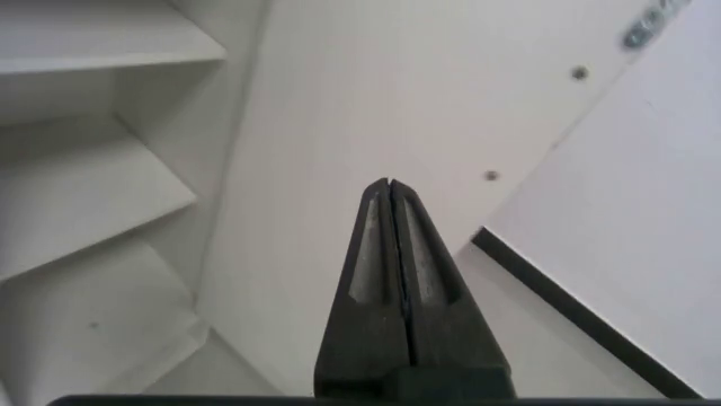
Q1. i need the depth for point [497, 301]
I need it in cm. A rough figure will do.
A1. 102

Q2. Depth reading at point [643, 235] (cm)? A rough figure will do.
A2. 88

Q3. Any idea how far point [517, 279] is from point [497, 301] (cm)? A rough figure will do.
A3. 14

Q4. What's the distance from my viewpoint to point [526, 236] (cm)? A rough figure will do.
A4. 105

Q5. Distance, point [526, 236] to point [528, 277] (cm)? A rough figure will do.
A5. 13

